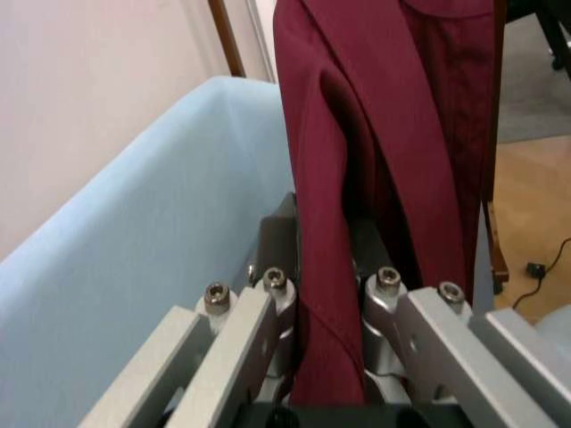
Tell me by how much the surface at 32,217 is farther from the camera than the surface at 54,368. Tell me briefly. -> About 11 cm.
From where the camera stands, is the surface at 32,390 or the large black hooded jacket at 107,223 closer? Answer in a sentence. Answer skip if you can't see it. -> skip
